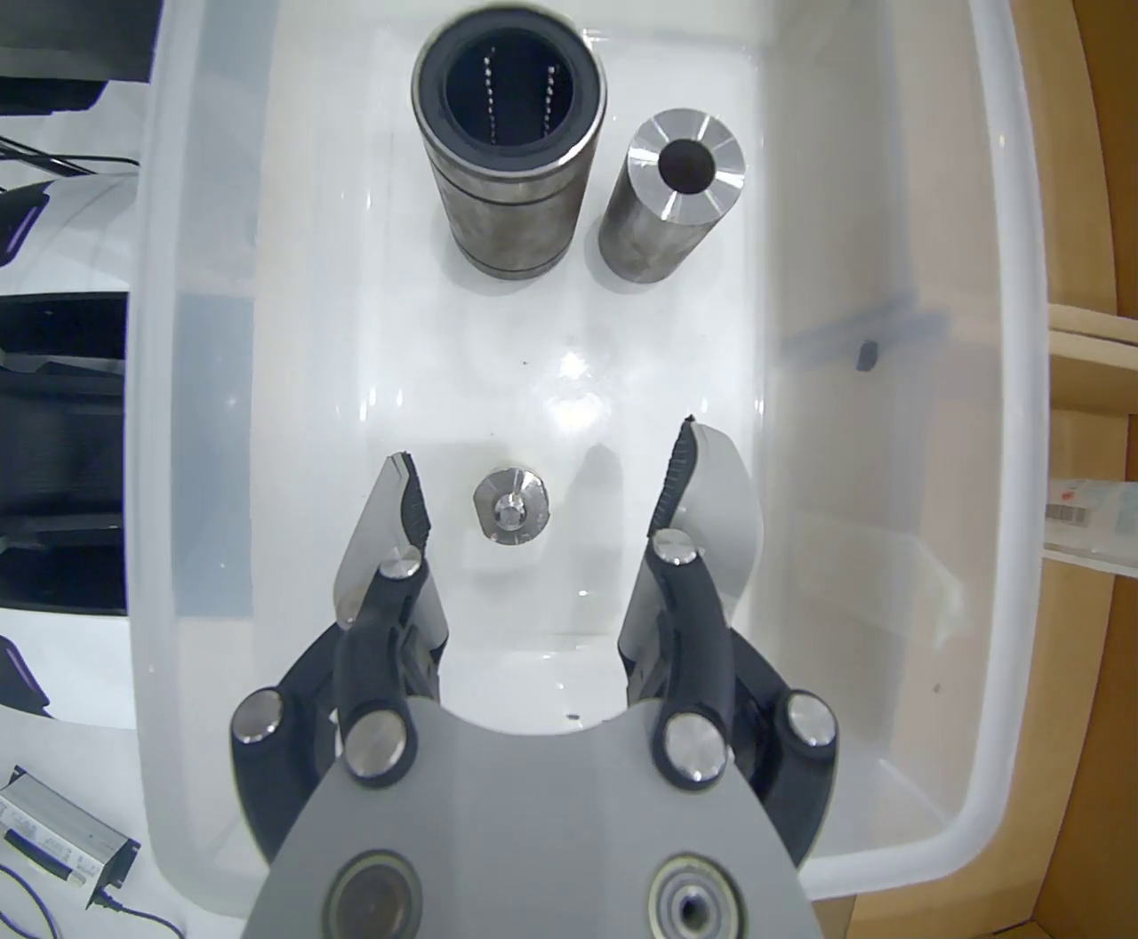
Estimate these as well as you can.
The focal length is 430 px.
**Question:** Give your best guess for how wide the shorter steel sleeve is.
**Answer:** ~36 mm

**Question:** Next, the distance between the dark linear bearing near x=508, y=168 and the shorter steel sleeve near x=674, y=199.
**Answer:** ~54 mm

